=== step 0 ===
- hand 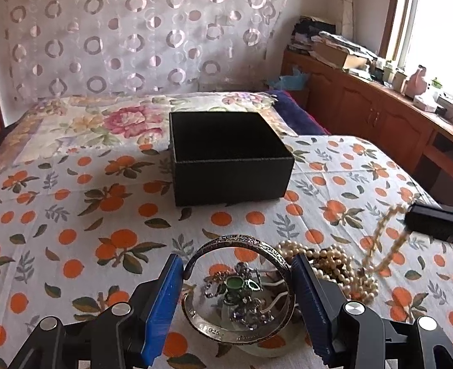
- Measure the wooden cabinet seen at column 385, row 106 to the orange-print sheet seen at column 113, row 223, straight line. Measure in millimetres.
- approx. 1513 mm
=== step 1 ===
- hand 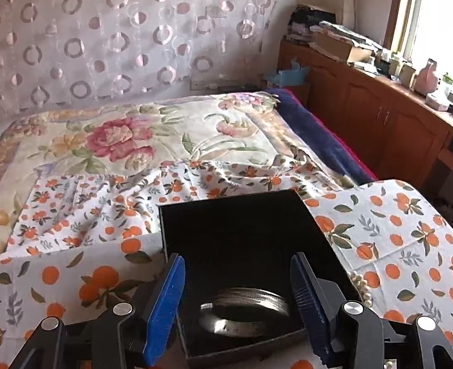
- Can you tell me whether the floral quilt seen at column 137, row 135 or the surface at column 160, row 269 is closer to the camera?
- the surface at column 160, row 269
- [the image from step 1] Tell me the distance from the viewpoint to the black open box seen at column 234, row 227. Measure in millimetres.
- approx. 232 mm
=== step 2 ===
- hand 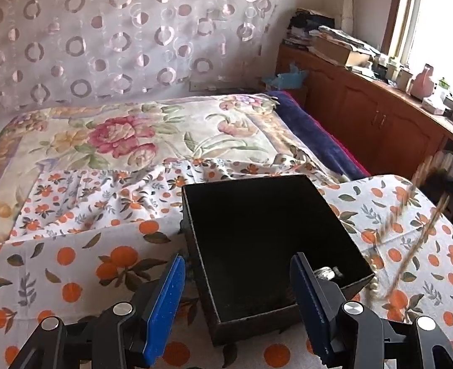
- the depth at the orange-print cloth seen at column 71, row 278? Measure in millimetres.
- approx. 196 mm
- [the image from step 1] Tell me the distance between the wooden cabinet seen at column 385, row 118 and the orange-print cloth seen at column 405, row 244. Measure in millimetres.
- approx. 1231 mm
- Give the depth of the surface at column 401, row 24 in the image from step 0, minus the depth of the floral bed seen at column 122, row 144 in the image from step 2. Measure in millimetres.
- 489 mm
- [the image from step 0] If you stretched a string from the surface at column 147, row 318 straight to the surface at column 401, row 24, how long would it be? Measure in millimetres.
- approx. 2270 mm
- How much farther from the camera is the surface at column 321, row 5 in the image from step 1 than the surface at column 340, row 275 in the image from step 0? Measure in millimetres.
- 1496 mm
